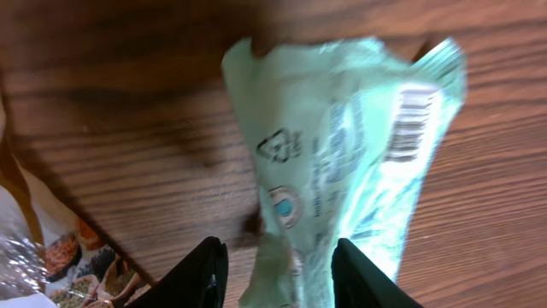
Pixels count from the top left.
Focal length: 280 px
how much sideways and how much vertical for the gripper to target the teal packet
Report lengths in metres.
right by 0.025 metres, up by 0.044 metres
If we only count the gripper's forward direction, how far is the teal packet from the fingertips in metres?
0.020 metres
